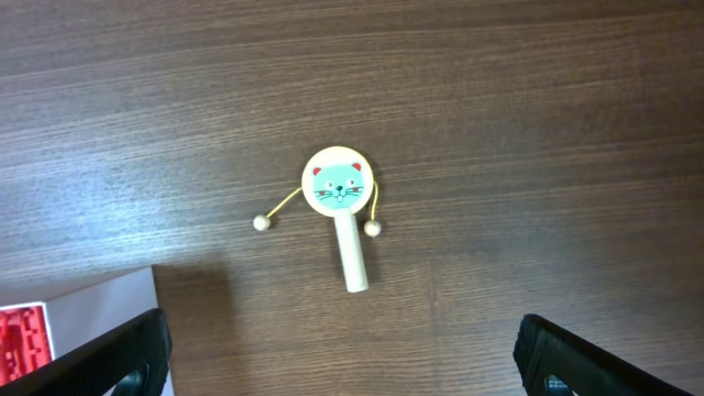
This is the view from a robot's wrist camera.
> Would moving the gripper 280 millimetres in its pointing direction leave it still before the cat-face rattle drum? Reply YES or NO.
NO
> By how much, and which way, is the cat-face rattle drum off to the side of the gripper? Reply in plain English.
8 millimetres left, roughly.
